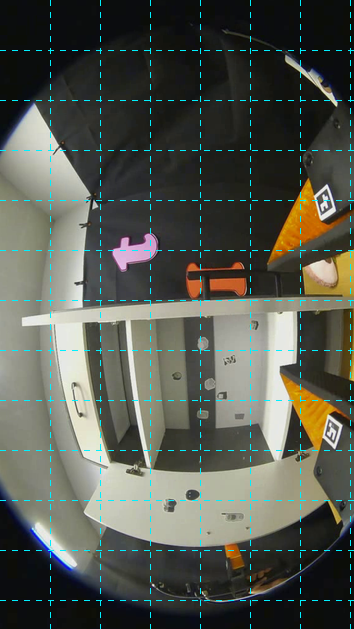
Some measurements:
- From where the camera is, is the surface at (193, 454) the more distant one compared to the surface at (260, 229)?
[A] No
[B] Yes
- A
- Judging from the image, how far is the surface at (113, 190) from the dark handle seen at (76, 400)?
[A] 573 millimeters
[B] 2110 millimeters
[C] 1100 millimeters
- C
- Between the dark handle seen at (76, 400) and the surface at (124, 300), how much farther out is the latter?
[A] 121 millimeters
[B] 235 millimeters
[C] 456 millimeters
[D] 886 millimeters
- C
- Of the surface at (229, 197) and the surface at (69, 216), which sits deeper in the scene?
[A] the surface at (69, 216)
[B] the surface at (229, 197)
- A
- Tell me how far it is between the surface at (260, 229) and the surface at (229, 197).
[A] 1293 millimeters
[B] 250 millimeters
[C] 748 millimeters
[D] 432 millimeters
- B
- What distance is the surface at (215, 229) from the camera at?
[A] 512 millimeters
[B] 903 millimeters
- B
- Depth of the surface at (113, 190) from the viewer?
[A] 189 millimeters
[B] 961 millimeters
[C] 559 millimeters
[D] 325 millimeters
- B
